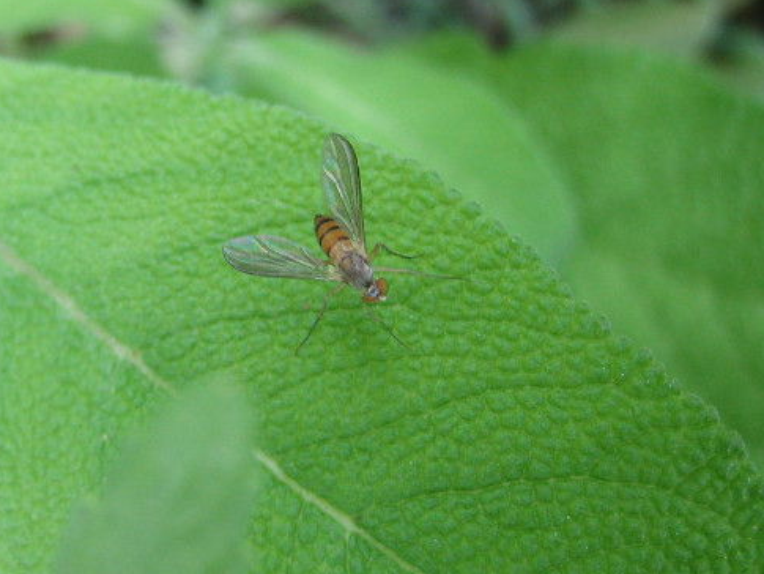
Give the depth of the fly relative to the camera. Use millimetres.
75
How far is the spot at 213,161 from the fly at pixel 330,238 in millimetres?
8
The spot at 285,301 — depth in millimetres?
71
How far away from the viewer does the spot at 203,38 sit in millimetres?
111
